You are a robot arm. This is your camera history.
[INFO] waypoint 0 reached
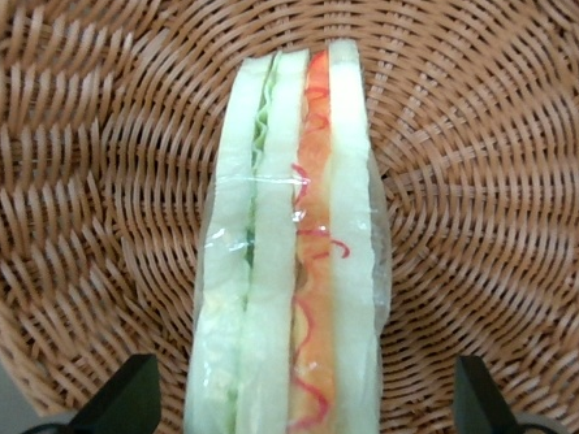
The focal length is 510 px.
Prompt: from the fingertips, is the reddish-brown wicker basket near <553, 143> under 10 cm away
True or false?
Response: false

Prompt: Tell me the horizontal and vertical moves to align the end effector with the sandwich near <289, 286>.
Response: 0.4 cm to the left, 3.3 cm up

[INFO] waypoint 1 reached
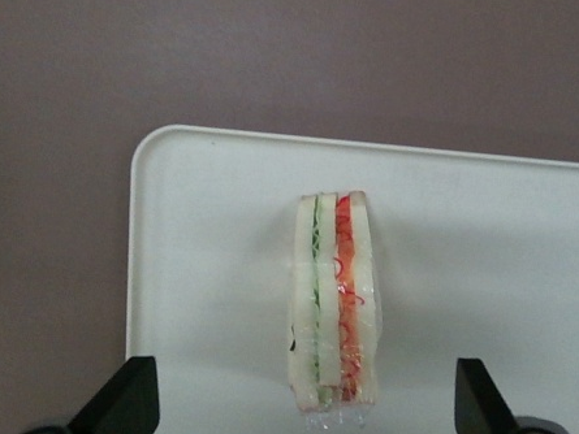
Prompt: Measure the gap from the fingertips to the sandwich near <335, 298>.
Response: 14.5 cm

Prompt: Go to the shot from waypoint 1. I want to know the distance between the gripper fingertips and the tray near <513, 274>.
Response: 25.4 cm

